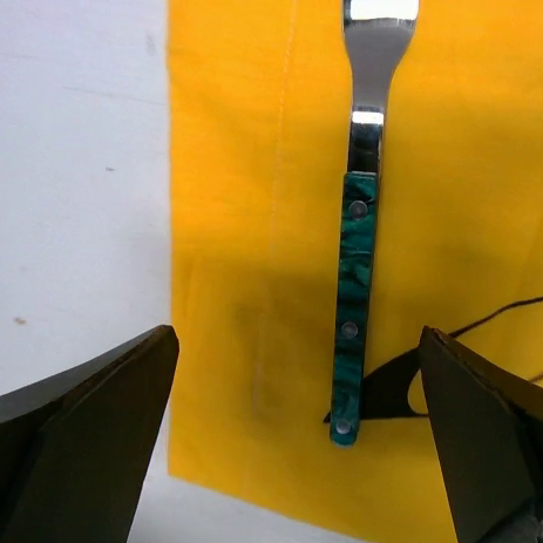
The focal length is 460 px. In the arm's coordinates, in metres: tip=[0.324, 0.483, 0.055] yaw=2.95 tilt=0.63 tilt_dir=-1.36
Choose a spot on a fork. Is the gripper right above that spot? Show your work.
Fork: at (378, 26)
Where the gripper would land: (326, 303)
Offset right in the image ≈ 0.017 m
Offset up in the image ≈ 0.097 m
Image right, in the arm's axes = (cos(yaw), sin(yaw)) = (cos(2.95), sin(2.95)) = (-0.982, 0.190)
Image up, in the arm's axes = (-sin(yaw), cos(yaw)) = (-0.190, -0.982)
Move = offset right × image right + offset up × image up = 0.017 × (-0.982, 0.190) + 0.097 × (-0.190, -0.982) = (-0.035, -0.092) m
Target = tip + move = (0.324, 0.483) + (-0.035, -0.092) = (0.289, 0.391) m
Length of the move = √((-0.035)² + (-0.092)²) = 0.098 m
Lined up (within 0.02 m)? 0.098 ≥ 0.02, so no
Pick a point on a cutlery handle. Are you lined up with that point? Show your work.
Cutlery handle: at (359, 184)
Where the gripper would land: (326, 303)
Offset right in the image ≈ 0.013 m
Offset up in the image ≈ 0.047 m
Image right, in the arm's axes = (cos(yaw), sin(yaw)) = (cos(2.95), sin(2.95)) = (-0.982, 0.190)
Image up, in the arm's axes = (-sin(yaw), cos(yaw)) = (-0.190, -0.982)
Move = offset right × image right + offset up × image up = 0.013 × (-0.982, 0.190) + 0.047 × (-0.190, -0.982) = (-0.022, -0.044) m
Target = tip + move = (0.324, 0.483) + (-0.022, -0.044) = (0.302, 0.439) m
Length of the move = √((-0.022)² + (-0.044)²) = 0.049 m
Lined up (within 0.02 m)? 0.049 ≥ 0.02, so no
